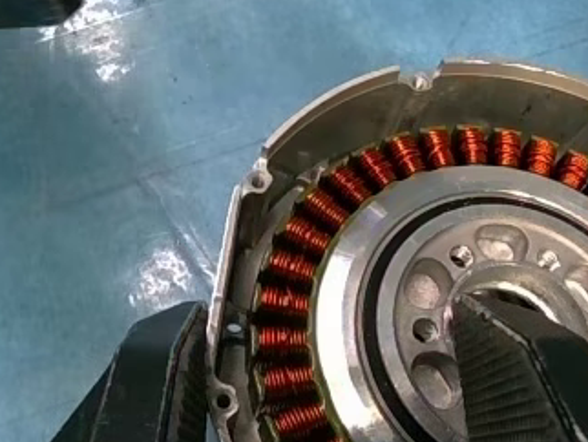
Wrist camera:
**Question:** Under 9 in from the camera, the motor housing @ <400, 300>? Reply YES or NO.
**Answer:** YES

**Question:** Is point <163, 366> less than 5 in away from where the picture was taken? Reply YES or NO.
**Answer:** YES

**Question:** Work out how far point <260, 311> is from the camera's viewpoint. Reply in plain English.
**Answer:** About 4.1 in.

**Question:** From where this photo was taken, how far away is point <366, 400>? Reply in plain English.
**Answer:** That's 3.8 in.

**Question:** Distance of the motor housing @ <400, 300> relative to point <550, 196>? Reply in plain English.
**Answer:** The distance is about 1.2 in.

